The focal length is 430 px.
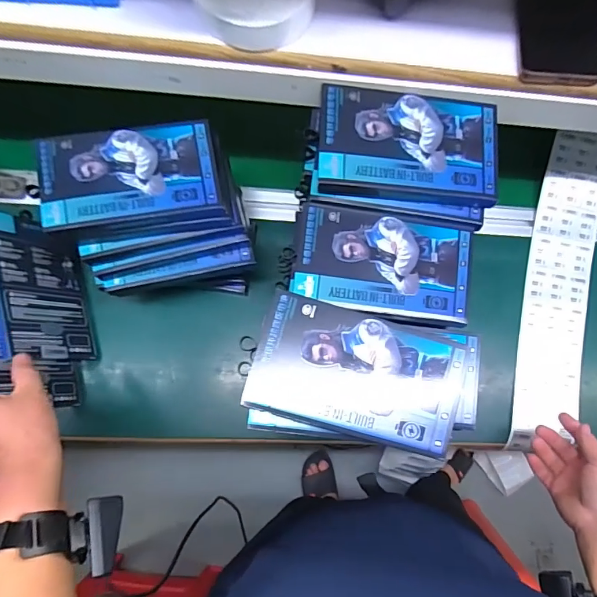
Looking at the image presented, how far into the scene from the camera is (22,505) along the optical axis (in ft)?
1.194

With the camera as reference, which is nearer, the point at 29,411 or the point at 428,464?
the point at 29,411

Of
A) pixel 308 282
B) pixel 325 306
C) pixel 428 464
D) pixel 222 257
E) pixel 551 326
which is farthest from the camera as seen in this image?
pixel 428 464

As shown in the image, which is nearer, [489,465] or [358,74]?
[358,74]

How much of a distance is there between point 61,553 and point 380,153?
0.439 meters

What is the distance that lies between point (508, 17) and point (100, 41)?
0.348m

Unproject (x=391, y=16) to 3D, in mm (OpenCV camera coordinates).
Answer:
(83, -228, 395)

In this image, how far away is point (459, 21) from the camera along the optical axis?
1.334 feet

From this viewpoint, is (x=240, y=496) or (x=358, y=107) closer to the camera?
(x=358, y=107)

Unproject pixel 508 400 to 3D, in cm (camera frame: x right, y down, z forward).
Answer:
(29.0, 13.9, 53.5)

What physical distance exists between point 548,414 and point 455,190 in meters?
0.344

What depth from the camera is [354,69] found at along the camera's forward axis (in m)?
0.407

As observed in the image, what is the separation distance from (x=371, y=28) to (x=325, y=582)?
0.455 metres

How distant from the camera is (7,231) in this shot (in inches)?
21.33

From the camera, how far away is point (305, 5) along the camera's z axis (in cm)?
39.6

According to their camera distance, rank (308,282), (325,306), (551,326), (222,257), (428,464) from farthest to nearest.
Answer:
1. (428,464)
2. (551,326)
3. (222,257)
4. (308,282)
5. (325,306)

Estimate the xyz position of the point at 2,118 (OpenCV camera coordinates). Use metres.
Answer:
(-0.535, -0.317, 0.961)

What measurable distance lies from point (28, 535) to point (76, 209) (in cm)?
28.8

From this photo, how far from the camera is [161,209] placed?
17.96 inches

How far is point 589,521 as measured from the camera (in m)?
0.368

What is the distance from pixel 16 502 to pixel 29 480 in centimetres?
1.9

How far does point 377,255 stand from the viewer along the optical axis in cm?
40.0

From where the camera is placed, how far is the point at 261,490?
1.167m
